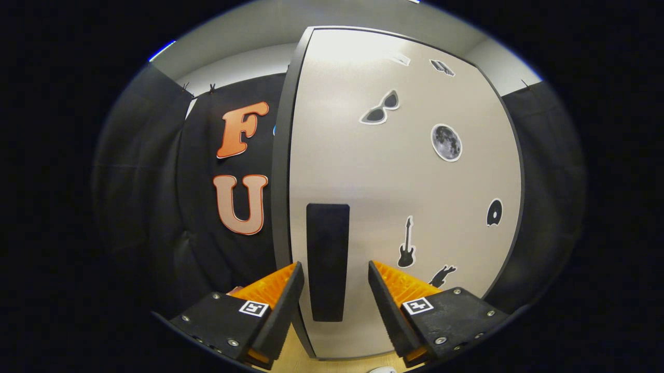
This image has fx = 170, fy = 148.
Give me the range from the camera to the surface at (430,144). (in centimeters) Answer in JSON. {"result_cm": 13.5}
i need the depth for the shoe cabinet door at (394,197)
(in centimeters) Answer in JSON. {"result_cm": 13.4}
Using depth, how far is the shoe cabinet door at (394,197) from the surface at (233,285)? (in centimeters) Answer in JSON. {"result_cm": 98.5}
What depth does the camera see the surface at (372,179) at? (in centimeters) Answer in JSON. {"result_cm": 13.4}
